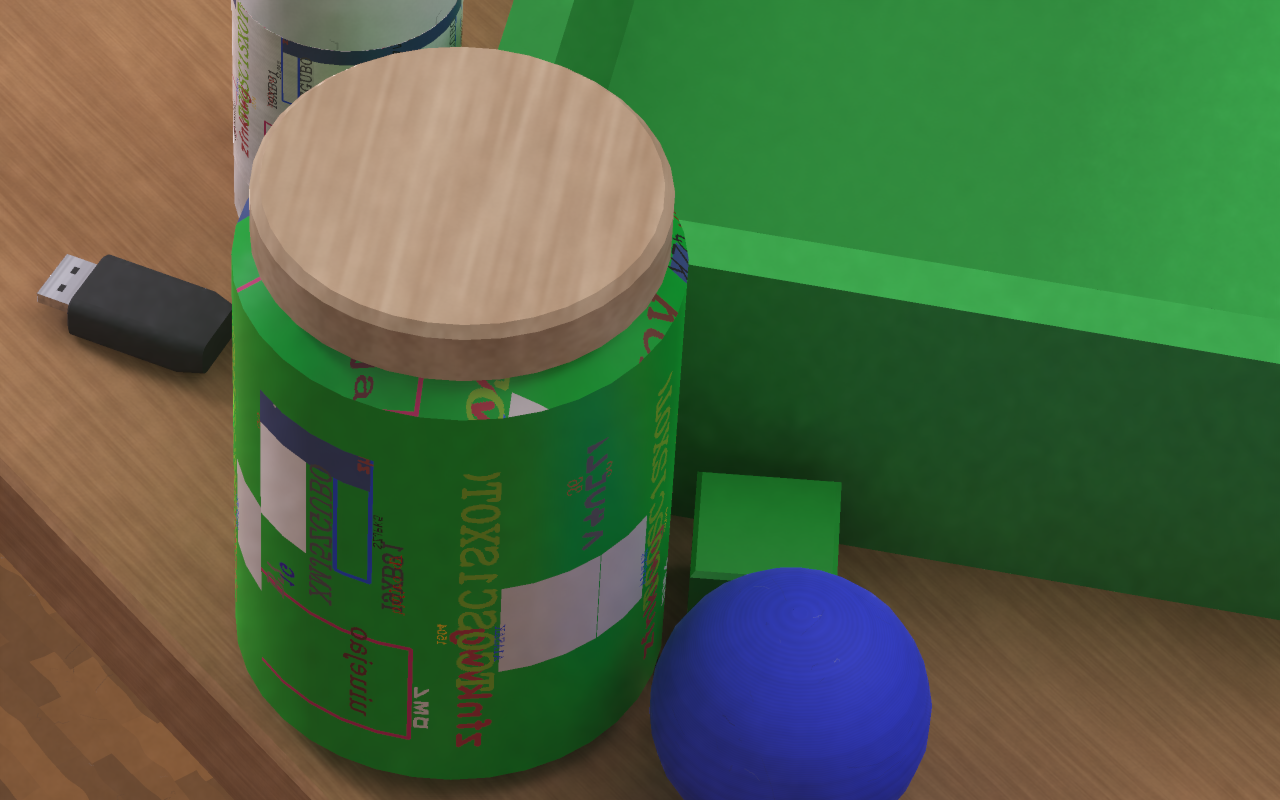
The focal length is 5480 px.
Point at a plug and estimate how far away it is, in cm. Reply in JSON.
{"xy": [140, 312], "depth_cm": 120.0}
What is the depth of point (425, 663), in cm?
109.1
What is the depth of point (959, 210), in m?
1.245
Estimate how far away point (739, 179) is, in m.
1.249
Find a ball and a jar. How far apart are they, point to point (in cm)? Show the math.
Ball: pixel (790, 693), depth ≈ 107.5 cm
Jar: pixel (455, 411), depth ≈ 104.1 cm
Offset across the image ≈ 8.5 cm
Depth offset = 107.5 - 104.1 = 3.4 cm
Straight-line distance = √(offset across the image² + depth offset²) = √(8.5² + 3.4²) = 9.2 cm
